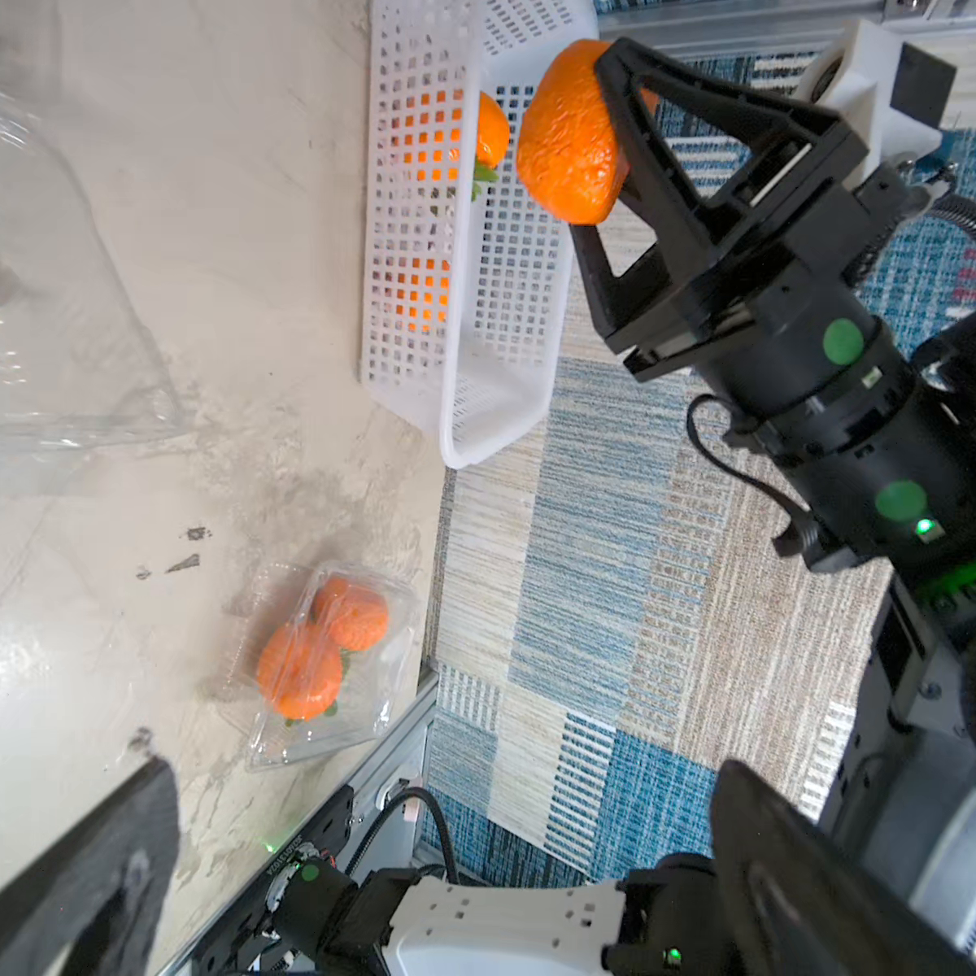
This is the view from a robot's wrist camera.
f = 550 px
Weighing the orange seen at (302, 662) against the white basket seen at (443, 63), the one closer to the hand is the orange.
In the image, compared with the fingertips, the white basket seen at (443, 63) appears higher.
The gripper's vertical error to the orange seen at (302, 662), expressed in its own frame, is 19.2 cm down.
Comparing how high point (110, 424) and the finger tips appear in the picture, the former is higher.
